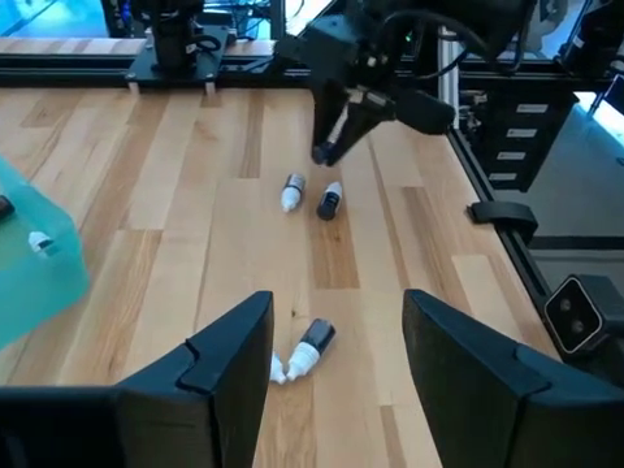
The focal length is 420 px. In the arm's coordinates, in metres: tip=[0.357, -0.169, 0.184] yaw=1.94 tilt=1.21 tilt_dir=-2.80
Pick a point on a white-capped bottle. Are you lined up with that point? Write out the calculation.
White-capped bottle: pixel (295, 182)
Spot straight below the gripper: below the picture
Gap right in the picture ≈ -0.008 m
Gap up in the picture ≈ 0.288 m
Picture right, in the arm's axes = (cos(yaw), sin(yaw)) = (cos(1.94), sin(1.94)) = (-0.361, 0.933)
Picture up, in the arm's axes = (-sin(yaw), cos(yaw)) = (-0.933, -0.361)
Move = gap right × picture right + gap up × picture up = -0.008 × (-0.361, 0.933) + 0.288 × (-0.933, -0.361) = (-0.266, -0.111) m
Goal = tip + move = (0.357, -0.169) + (-0.266, -0.111) = (0.091, -0.280) m
Length of the move = √((-0.266)² + (-0.111)²) = 0.288 m
Lined up (within 0.02 m)? 0.288 ≥ 0.02, so no
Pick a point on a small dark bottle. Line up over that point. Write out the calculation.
Small dark bottle: pixel (330, 200)
Spot straight below the gripper: below the picture
Gap right in the picture ≈ 0.027 m
Gap up in the picture ≈ 0.264 m
Picture right, in the arm's axes = (cos(yaw), sin(yaw)) = (cos(1.94), sin(1.94)) = (-0.361, 0.933)
Picture up, in the arm's axes = (-sin(yaw), cos(yaw)) = (-0.933, -0.361)
Move = gap right × picture right + gap up × picture up = 0.027 × (-0.361, 0.933) + 0.264 × (-0.933, -0.361) = (-0.256, -0.070) m
Goal = tip + move = (0.357, -0.169) + (-0.256, -0.070) = (0.101, -0.239) m
Length of the move = √((-0.256)² + (-0.070)²) = 0.265 m
Already lined up (within 0.02 m)? 0.265 ≥ 0.02, so no
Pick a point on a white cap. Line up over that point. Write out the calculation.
White cap: pixel (281, 377)
Spot straight below the gripper: below the picture
Gap right in the picture ≈ -0.014 m
Gap up in the picture ≈ 0.082 m
Picture right, in the arm's axes = (cos(yaw), sin(yaw)) = (cos(1.94), sin(1.94)) = (-0.361, 0.933)
Picture up, in the arm's axes = (-sin(yaw), cos(yaw)) = (-0.933, -0.361)
Move = gap right × picture right + gap up × picture up = -0.014 × (-0.361, 0.933) + 0.082 × (-0.933, -0.361) = (-0.071, -0.043) m
Goal = tip + move = (0.357, -0.169) + (-0.071, -0.043) = (0.286, -0.212) m
Length of the move = √((-0.071)² + (-0.043)²) = 0.083 m
Already lined up (within 0.02 m)? 0.083 ≥ 0.02, so no
